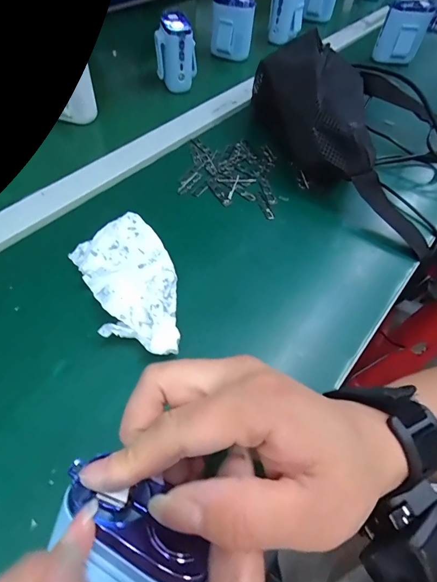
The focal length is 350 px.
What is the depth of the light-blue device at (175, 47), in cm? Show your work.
Edge pixels: (172, 10), (178, 93)
Real size ≈ 12.2 cm
Size in pixels = √((178 - 172)² + (93 - 10)²) = 83 px
Distance = focal length × real size / size in pixels = 350 × 12.2 / 83 = 51.4 cm
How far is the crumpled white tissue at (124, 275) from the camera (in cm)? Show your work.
Edge pixels: (121, 216), (175, 354)
Real size ≈ 12.9 cm
Size in pixels = √((175 - 121)² + (354 - 216)²) = 148 px
Distance = focal length × real size / size in pixels = 350 × 12.9 / 148 = 30.5 cm
